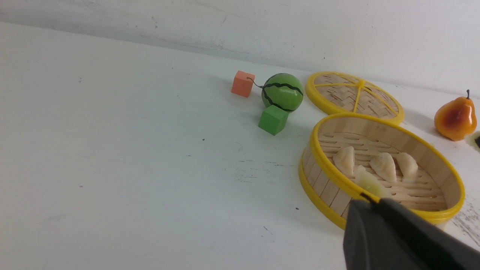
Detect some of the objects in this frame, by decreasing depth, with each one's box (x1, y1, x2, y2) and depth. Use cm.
bamboo steamer lid: [306, 72, 405, 125]; 72.7 cm
orange toy pear: [434, 90, 477, 141]; 69.4 cm
orange cube: [231, 70, 255, 98]; 66.2 cm
green toy watermelon: [262, 73, 304, 112]; 59.8 cm
green cube: [258, 105, 289, 135]; 57.4 cm
white dumpling: [395, 153, 418, 183]; 51.7 cm
white dumpling: [369, 153, 397, 183]; 50.7 cm
round bamboo steamer basket: [298, 113, 465, 230]; 50.0 cm
white dumpling: [333, 146, 355, 178]; 49.6 cm
white dumpling: [355, 165, 391, 198]; 46.3 cm

